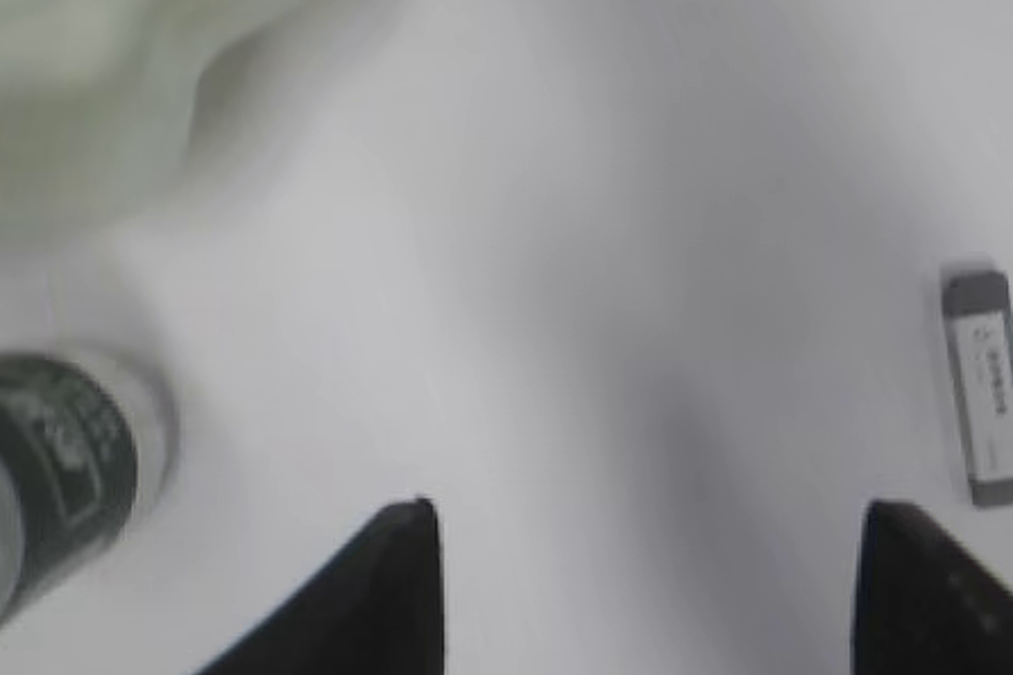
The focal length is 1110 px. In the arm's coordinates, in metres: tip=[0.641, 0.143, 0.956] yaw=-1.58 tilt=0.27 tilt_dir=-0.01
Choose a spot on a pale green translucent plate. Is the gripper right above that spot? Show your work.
Pale green translucent plate: pixel (57, 46)
Going straight down, the gripper lands at: (635, 338)
Error right in the image ≈ -0.140 m
Error up in the image ≈ 0.073 m
Image right, in the arm's axes = (cos(yaw), sin(yaw)) = (cos(-1.58), sin(-1.58)) = (-0.009, -1.000)
Image up, in the arm's axes = (-sin(yaw), cos(yaw)) = (1.000, -0.009)
Move = error right × image right + error up × image up = -0.140 × (-0.009, -1.000) + 0.073 × (1.000, -0.009) = (0.074, 0.139) m
Goal = tip + move = (0.641, 0.143) + (0.074, 0.139) = (0.715, 0.282) m
Distance to move = √(0.074² + 0.139²) = 0.157 m
Lined up (within 0.02 m)? 0.157 ≥ 0.02, so no
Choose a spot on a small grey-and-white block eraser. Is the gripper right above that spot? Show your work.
Small grey-and-white block eraser: pixel (982, 340)
Going straight down, the gripper lands at: (635, 338)
Error right in the image ≈ 0.089 m
Error up in the image ≈ 0.001 m
Image right, in the arm's axes = (cos(yaw), sin(yaw)) = (cos(-1.58), sin(-1.58)) = (-0.009, -1.000)
Image up, in the arm's axes = (-sin(yaw), cos(yaw)) = (1.000, -0.009)
Move = error right × image right + error up × image up = 0.089 × (-0.009, -1.000) + 0.001 × (1.000, -0.009) = (0.000, -0.089) m
Goal = tip + move = (0.641, 0.143) + (0.000, -0.089) = (0.641, 0.054) m
Distance to move = √(0.000² + (-0.089)²) = 0.089 m
Lined up (within 0.02 m)? 0.089 ≥ 0.02, so no
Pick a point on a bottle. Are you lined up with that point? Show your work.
Bottle: pixel (30, 454)
Going straight down, the gripper lands at: (635, 338)
Error right in the image ≈ -0.123 m
Error up in the image ≈ -0.014 m
Image right, in the arm's axes = (cos(yaw), sin(yaw)) = (cos(-1.58), sin(-1.58)) = (-0.009, -1.000)
Image up, in the arm's axes = (-sin(yaw), cos(yaw)) = (1.000, -0.009)
Move = error right × image right + error up × image up = -0.123 × (-0.009, -1.000) + (-0.014) × (1.000, -0.009) = (-0.013, 0.123) m
Goal = tip + move = (0.641, 0.143) + (-0.013, 0.123) = (0.628, 0.266) m
Distance to move = √((-0.013)² + 0.123²) = 0.124 m
Lined up (within 0.02 m)? 0.124 ≥ 0.02, so no
